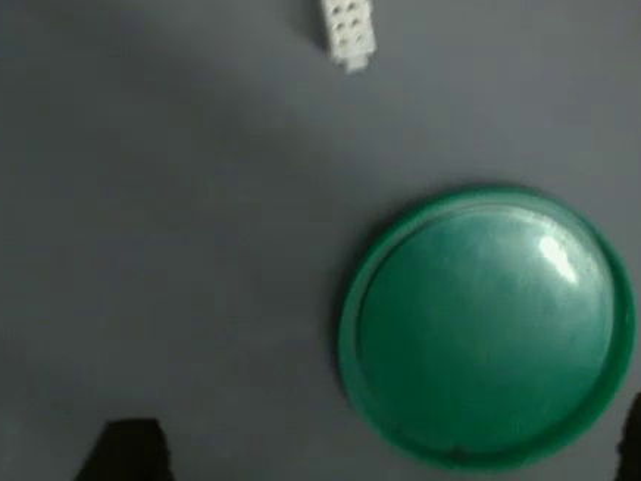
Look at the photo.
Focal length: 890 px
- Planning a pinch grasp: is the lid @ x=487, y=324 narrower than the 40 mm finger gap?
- No
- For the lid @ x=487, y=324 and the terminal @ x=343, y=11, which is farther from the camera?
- The lid
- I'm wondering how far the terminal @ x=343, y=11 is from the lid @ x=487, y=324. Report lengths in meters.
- 0.105 m
